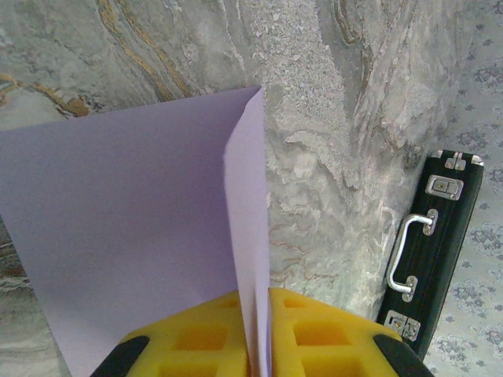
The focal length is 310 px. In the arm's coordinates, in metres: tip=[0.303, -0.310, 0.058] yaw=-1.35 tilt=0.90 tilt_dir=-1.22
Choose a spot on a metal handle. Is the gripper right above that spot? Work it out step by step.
Metal handle: pixel (428, 220)
Going straight down, the gripper lands at: (182, 262)
Gap right in the image: about 0.367 m
Gap up in the image: about -0.111 m, after correcting for the viewing angle (in raw pixels, the point is above the landing spot)
Image right, in the arm's axes = (cos(yaw), sin(yaw)) = (cos(-1.35), sin(-1.35)) = (0.219, -0.976)
Image up, in the arm's axes = (-sin(yaw), cos(yaw)) = (0.976, 0.219)
Move = gap right * image right + gap up * image up = 0.367 * (0.219, -0.976) + (-0.111) * (0.976, 0.219) = (-0.028, -0.383) m
Goal = tip + move = (0.303, -0.310) + (-0.028, -0.383) = (0.275, -0.693) m
Length of the move = sqrt((-0.028)^2 + (-0.383)^2) = 0.384 m
Lined up (within 0.02 m)? 0.384 >= 0.02, so no
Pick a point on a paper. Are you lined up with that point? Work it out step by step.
Paper: pixel (114, 202)
Going straight down, the gripper lands at: (182, 262)
Gap right in the image: about -0.020 m
Gap up in the image: about 0.030 m
Image right, in the arm's axes = (cos(yaw), sin(yaw)) = (cos(-1.35), sin(-1.35)) = (0.219, -0.976)
Image up, in the arm's axes = (-sin(yaw), cos(yaw)) = (0.976, 0.219)
Move = gap right * image right + gap up * image up = -0.020 * (0.219, -0.976) + 0.030 * (0.976, 0.219) = (0.025, 0.026) m
Goal = tip + move = (0.303, -0.310) + (0.025, 0.026) = (0.328, -0.284) m
Length of the move = sqrt(0.025^2 + 0.026^2) = 0.036 m
Lined up (within 0.02 m)? 0.036 >= 0.02, so no
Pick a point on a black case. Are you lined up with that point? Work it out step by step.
Black case: pixel (428, 259)
Going straight down, the gripper lands at: (182, 262)
Gap right in the image: about 0.360 m
Gap up in the image: about -0.164 m
Image right, in the arm's axes = (cos(yaw), sin(yaw)) = (cos(-1.35), sin(-1.35)) = (0.219, -0.976)
Image up, in the arm's axes = (-sin(yaw), cos(yaw)) = (0.976, 0.219)
Move = gap right * image right + gap up * image up = 0.360 * (0.219, -0.976) + (-0.164) * (0.976, 0.219) = (-0.081, -0.387) m
Goal = tip + move = (0.303, -0.310) + (-0.081, -0.387) = (0.222, -0.697) m
Length of the move = sqrt((-0.081)^2 + (-0.387)^2) = 0.395 m
Lined up (within 0.02 m)? 0.395 >= 0.02, so no
